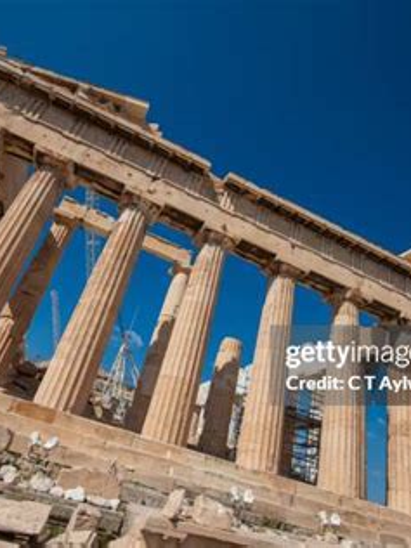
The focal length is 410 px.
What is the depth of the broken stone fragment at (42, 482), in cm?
605.9
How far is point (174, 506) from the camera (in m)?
4.926
